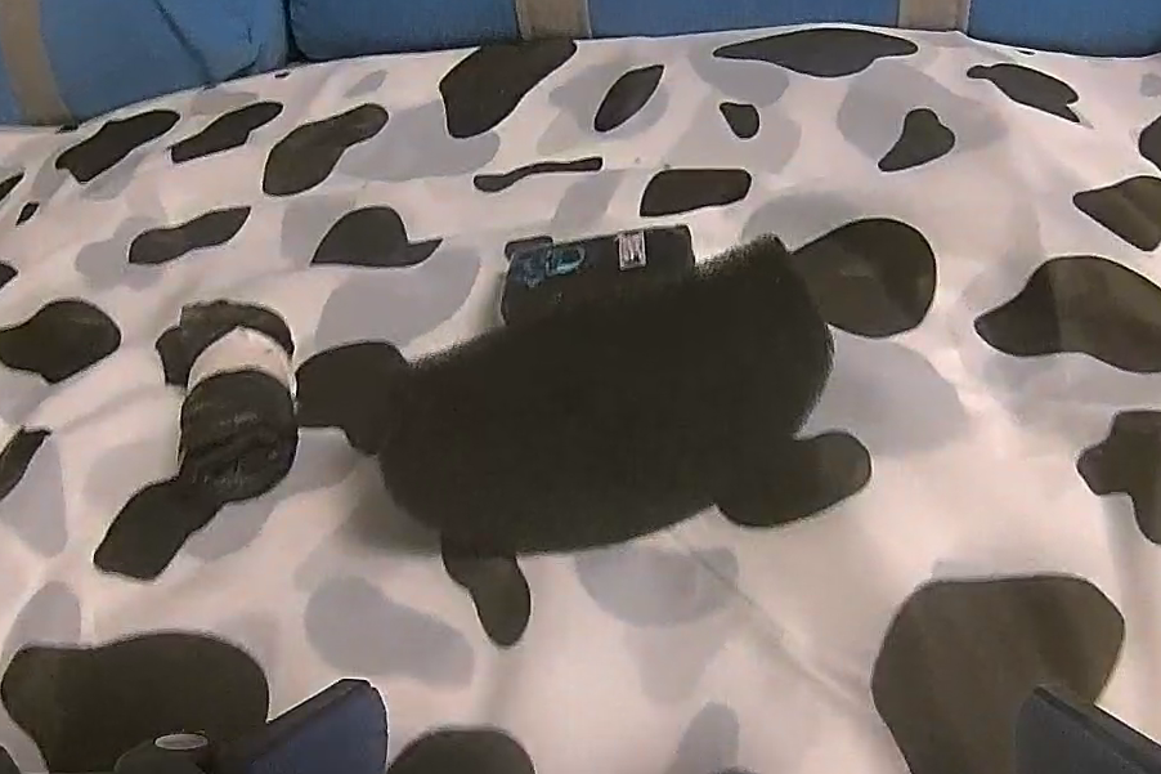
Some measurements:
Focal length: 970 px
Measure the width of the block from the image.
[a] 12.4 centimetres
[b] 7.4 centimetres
b
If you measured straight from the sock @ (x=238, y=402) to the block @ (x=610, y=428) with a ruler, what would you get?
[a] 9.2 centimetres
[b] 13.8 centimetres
b
